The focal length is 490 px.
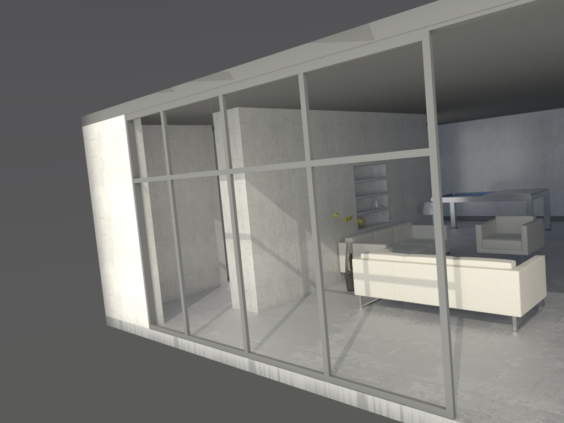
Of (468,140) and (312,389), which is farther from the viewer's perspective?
(468,140)

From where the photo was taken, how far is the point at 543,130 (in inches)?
433

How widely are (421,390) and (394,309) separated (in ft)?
6.67

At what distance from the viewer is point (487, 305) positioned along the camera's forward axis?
15.5 ft

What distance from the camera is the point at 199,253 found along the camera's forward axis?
7.36 meters

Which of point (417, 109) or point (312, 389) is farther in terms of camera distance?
point (417, 109)

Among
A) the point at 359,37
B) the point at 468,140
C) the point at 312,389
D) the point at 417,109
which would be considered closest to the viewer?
the point at 359,37

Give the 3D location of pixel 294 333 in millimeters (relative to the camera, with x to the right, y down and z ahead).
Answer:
(136, 1279, 5122)

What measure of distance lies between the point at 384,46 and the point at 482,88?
3.49 metres

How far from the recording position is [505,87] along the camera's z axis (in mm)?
6220

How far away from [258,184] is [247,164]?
0.96 ft

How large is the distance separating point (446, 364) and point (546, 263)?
16.0ft

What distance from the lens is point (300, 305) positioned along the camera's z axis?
6.15m

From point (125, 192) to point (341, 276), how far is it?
330 cm

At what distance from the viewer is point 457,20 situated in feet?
9.31

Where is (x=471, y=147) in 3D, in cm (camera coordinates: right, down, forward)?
(473, -160, 1216)

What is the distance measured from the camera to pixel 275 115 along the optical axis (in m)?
6.22

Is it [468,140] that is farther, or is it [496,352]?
[468,140]

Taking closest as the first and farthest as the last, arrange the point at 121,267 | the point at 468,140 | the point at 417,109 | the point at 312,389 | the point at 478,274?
the point at 312,389 < the point at 478,274 < the point at 121,267 < the point at 417,109 < the point at 468,140

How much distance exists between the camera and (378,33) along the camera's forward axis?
3.20 m

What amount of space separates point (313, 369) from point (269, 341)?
2.85 ft

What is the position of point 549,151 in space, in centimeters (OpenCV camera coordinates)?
(601, -136, 1098)

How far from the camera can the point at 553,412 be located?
315cm
